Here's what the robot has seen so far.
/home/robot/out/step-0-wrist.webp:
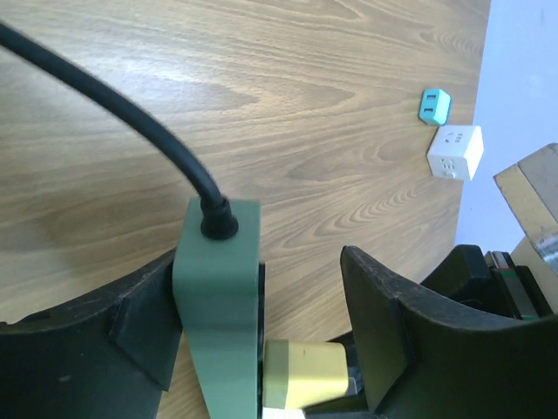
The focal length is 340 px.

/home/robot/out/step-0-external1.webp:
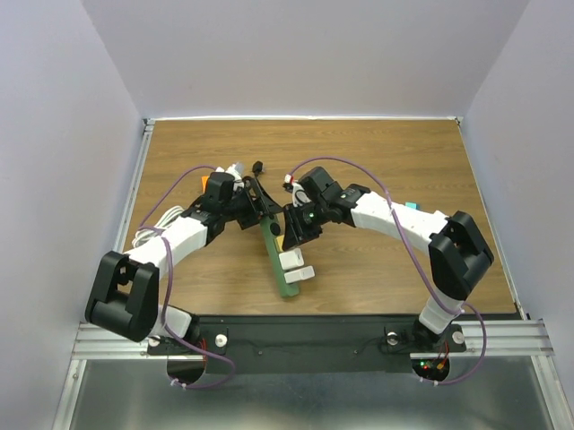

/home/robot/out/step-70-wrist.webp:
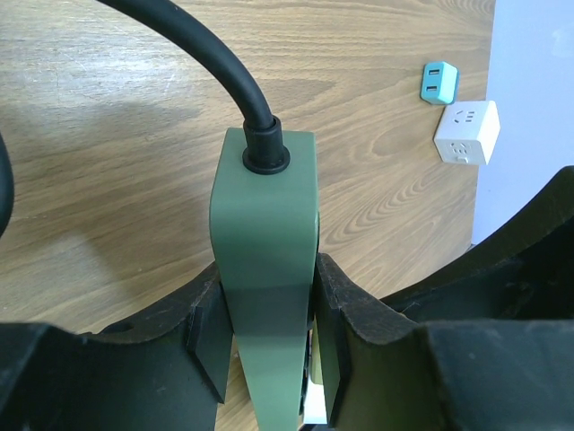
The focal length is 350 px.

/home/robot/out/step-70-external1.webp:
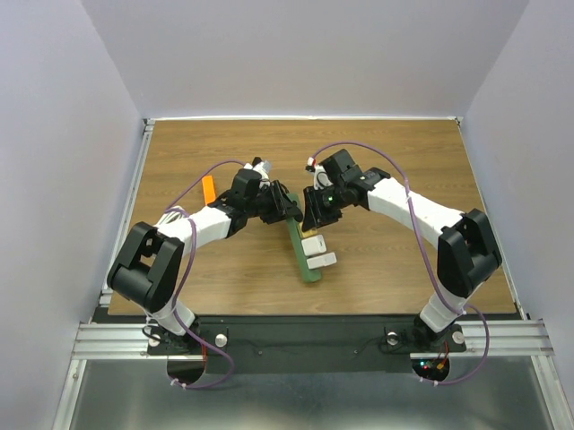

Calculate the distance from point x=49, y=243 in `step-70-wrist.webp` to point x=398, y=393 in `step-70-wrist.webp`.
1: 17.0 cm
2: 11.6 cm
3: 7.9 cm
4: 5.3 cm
1
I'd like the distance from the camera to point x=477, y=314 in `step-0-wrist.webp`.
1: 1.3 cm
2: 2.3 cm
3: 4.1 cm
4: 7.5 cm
4
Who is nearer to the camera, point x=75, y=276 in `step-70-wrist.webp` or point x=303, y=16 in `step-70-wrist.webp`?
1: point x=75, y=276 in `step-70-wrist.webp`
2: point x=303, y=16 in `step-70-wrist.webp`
1
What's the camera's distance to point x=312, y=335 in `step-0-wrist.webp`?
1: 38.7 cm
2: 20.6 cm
1
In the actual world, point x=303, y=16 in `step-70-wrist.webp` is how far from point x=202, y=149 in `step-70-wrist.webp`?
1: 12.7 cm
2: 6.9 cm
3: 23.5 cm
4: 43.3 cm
1
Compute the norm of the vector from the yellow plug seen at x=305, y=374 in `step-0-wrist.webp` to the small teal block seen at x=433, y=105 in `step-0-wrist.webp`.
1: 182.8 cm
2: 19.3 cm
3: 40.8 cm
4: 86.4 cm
3
